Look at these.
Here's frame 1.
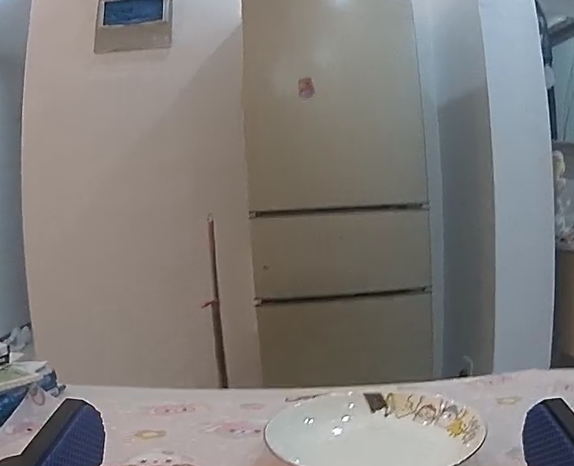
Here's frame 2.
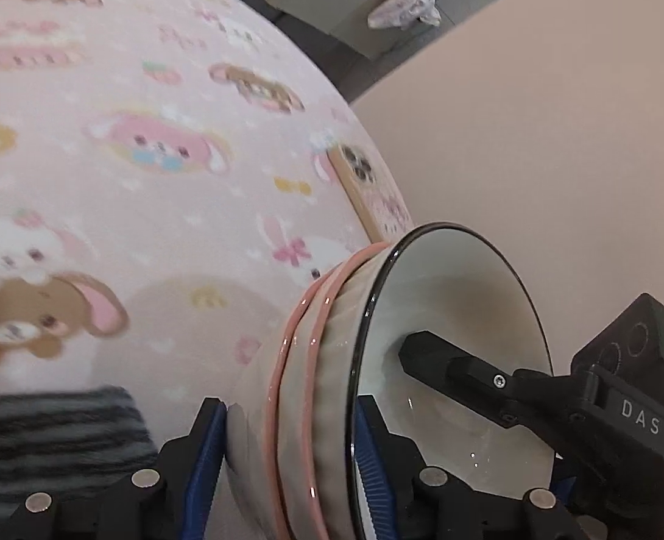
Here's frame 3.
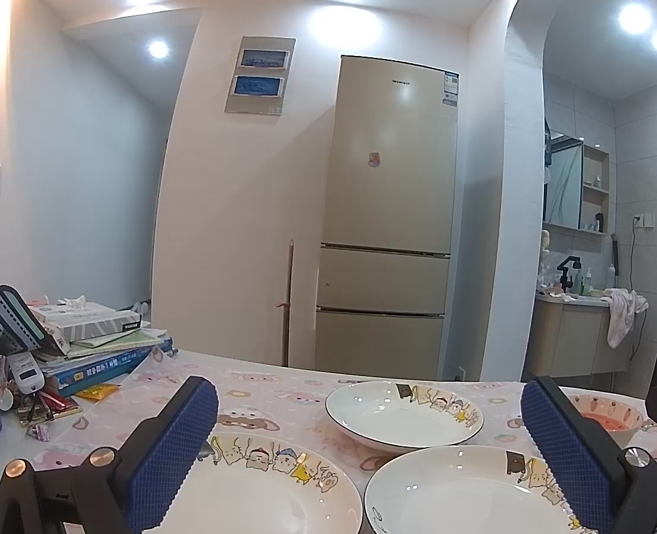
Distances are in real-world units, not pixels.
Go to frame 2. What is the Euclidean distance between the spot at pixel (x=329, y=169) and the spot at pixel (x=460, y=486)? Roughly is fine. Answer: 0.3 meters
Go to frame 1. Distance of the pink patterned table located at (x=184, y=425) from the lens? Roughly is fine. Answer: 0.5 meters
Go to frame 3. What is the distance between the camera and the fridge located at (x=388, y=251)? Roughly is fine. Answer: 1.4 meters
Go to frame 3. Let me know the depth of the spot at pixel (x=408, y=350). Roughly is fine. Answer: 1.4 meters
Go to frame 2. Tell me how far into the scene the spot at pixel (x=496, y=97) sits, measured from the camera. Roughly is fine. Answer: 0.4 meters
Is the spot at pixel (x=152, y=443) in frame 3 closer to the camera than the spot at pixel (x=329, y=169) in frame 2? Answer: yes
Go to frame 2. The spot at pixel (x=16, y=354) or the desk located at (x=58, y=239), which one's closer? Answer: the spot at pixel (x=16, y=354)
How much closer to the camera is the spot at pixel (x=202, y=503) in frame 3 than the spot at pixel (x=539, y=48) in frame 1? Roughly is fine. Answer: 1.3 meters
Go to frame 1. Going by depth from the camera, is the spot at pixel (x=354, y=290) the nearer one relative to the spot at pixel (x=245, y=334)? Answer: yes
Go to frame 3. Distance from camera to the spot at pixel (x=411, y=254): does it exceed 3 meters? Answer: no
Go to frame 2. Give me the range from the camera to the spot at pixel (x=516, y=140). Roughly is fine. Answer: 0.4 meters
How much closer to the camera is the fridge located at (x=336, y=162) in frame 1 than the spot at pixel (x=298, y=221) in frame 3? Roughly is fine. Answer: 0.5 meters
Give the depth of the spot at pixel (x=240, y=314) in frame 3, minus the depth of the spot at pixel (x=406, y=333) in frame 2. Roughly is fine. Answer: 1.7 meters
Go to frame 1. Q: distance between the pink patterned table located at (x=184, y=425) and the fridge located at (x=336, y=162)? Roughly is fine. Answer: 1.0 meters
